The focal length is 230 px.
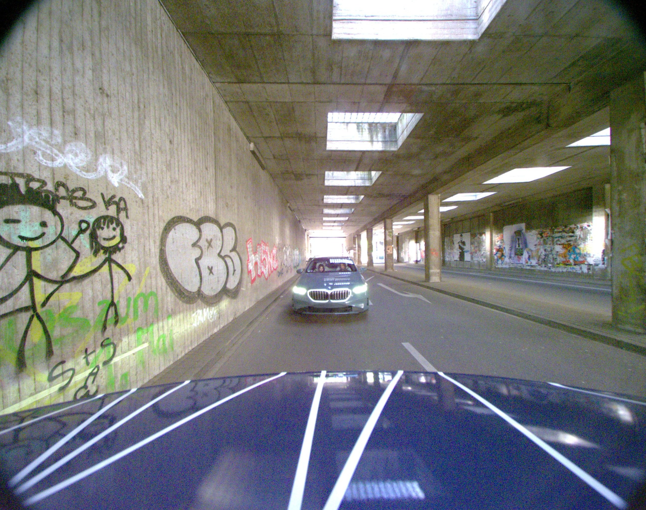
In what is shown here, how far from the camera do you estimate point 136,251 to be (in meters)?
2.61

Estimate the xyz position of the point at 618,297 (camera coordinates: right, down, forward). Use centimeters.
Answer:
(493, 67, 380)

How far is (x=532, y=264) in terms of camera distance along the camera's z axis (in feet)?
47.2

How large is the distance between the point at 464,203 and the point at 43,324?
18.2m

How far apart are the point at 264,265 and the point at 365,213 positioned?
11.8 meters

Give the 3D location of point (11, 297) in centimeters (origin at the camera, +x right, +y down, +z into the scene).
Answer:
(-214, 28, 156)

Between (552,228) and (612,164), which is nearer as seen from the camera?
(612,164)

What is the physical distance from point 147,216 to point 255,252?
4.46 meters

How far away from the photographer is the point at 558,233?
41.9 ft

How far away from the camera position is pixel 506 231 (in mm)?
16447

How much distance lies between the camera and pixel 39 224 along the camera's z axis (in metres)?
1.72

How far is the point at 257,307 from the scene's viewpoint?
7.09 meters

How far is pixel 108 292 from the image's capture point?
225cm

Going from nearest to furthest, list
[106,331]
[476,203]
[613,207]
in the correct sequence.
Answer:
[106,331] < [613,207] < [476,203]

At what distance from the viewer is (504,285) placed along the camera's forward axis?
1084 centimetres

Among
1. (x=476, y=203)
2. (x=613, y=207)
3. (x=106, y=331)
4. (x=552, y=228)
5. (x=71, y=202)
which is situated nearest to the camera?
(x=71, y=202)

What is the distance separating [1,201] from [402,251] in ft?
129

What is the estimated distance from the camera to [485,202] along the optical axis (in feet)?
50.3

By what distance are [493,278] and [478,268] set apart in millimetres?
6183

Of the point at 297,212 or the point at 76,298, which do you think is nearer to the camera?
the point at 76,298

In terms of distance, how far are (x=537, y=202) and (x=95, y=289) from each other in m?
19.5

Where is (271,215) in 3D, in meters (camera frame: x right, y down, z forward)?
(-2.28, -1.83, 9.77)

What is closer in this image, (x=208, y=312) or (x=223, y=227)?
(x=208, y=312)
